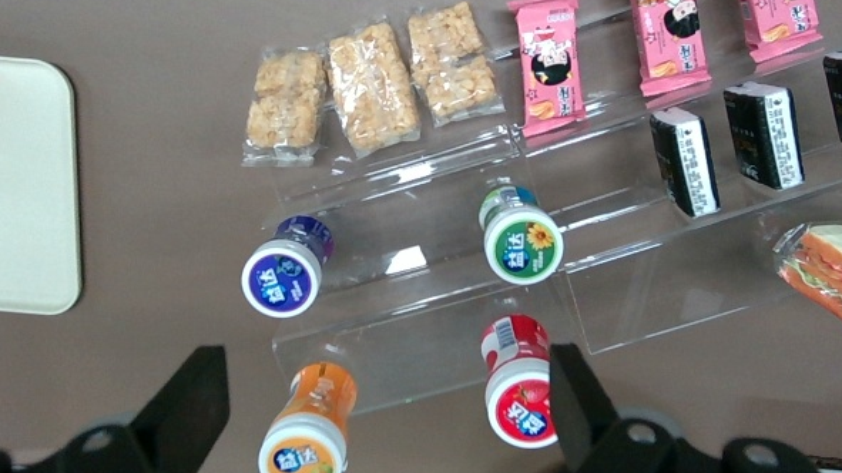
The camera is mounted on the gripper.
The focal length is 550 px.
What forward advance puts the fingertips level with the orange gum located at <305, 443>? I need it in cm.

17.4 centimetres.

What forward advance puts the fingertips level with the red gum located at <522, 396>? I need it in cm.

17.4 centimetres.

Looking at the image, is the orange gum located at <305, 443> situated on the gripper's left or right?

Left.

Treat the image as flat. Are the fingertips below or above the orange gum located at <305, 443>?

Above.

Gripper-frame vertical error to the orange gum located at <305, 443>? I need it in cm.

15.0 centimetres down.

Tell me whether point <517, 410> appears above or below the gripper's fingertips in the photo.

Below.

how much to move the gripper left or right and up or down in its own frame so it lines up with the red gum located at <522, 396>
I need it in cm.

6.8 centimetres to the right, then 11.7 centimetres down.

